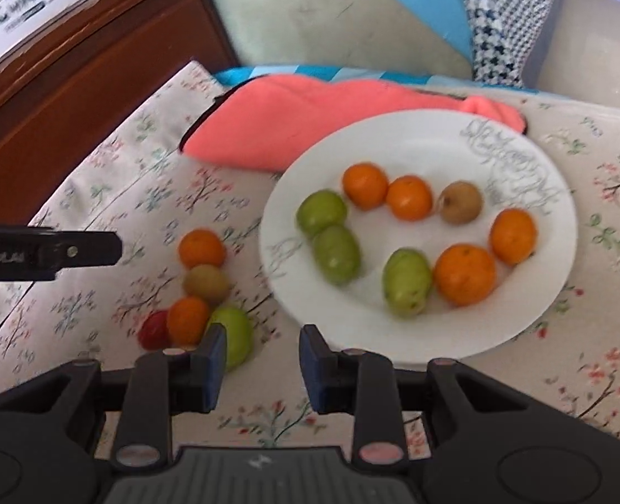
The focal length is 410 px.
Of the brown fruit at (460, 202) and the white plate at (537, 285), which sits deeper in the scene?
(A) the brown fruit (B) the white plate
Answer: A
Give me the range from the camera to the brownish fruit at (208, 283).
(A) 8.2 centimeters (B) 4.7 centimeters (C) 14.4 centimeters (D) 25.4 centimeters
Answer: D
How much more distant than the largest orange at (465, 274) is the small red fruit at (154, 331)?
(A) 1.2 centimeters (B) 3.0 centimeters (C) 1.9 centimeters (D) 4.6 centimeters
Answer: D
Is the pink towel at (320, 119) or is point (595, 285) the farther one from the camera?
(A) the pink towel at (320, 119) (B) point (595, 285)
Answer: A
